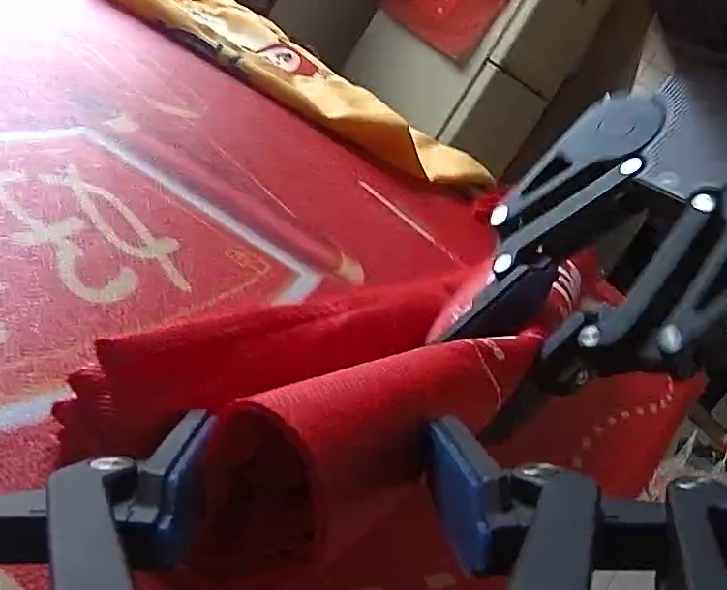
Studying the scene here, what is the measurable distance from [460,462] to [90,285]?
0.465ft

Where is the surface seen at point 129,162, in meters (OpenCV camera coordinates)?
(-0.108, -0.062, 0.319)

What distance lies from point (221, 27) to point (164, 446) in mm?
736

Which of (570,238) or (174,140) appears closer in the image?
(570,238)

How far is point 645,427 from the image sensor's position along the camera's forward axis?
41.9 cm

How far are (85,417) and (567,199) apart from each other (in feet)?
0.658

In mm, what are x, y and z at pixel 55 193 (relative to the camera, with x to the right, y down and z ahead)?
(-117, -38, 255)

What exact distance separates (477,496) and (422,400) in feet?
0.170

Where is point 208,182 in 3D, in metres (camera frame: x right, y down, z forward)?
(-0.077, -0.056, 0.352)

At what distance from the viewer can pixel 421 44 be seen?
2132 mm

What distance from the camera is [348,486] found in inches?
5.48

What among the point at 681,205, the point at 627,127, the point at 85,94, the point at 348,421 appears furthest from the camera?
the point at 85,94

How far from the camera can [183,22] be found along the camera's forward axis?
607 millimetres

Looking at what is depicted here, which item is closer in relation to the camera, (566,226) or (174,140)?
(566,226)

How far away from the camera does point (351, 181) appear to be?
513 mm

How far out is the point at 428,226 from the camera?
1.716 ft

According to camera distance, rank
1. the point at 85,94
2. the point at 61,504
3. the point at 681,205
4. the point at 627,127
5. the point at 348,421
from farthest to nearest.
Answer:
1. the point at 85,94
2. the point at 627,127
3. the point at 681,205
4. the point at 348,421
5. the point at 61,504

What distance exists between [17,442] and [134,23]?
0.522 m

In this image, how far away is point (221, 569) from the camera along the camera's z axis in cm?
14.7

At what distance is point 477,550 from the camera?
110mm

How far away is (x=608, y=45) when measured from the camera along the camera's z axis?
92.58 inches

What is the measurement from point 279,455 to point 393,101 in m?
2.139

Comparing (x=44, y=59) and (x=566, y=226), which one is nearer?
(x=566, y=226)
